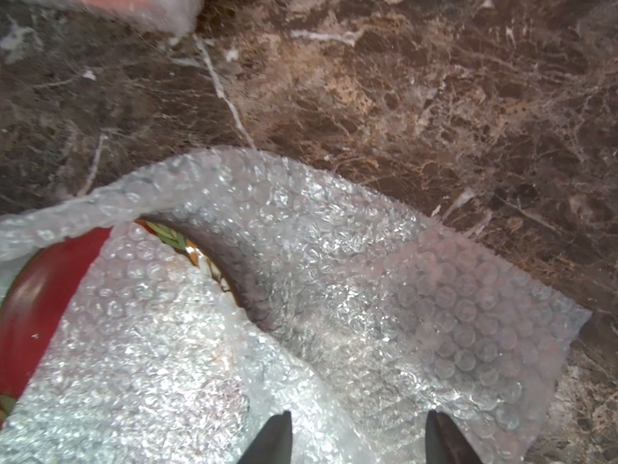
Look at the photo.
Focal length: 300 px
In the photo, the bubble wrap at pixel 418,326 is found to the right of the gripper.
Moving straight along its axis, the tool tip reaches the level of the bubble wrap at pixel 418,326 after seven centimetres.
